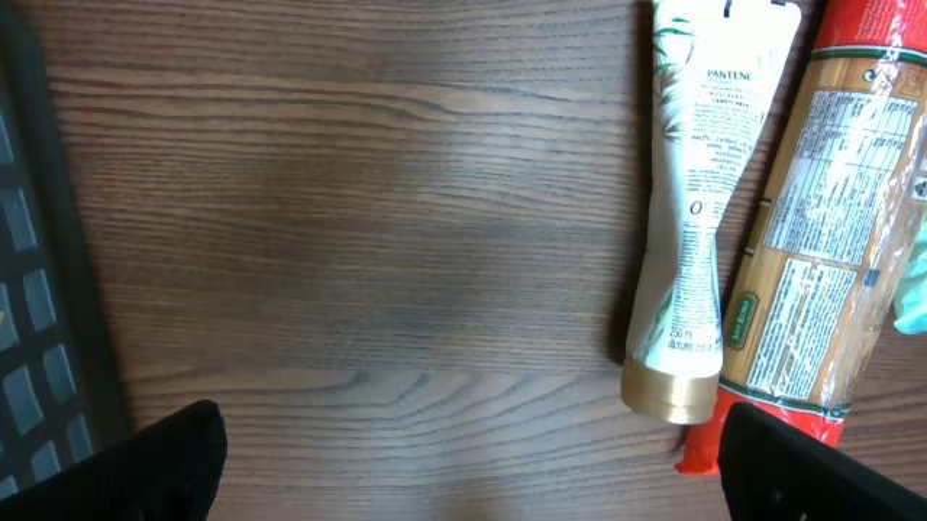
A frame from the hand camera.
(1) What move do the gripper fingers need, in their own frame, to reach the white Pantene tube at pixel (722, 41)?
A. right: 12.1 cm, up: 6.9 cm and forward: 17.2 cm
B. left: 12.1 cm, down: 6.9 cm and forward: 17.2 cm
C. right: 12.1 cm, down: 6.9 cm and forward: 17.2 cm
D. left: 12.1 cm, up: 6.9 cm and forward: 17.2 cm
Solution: A.
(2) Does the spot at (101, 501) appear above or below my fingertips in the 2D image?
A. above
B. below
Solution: B.
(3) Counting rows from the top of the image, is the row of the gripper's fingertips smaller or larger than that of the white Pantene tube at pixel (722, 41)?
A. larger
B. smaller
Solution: A.
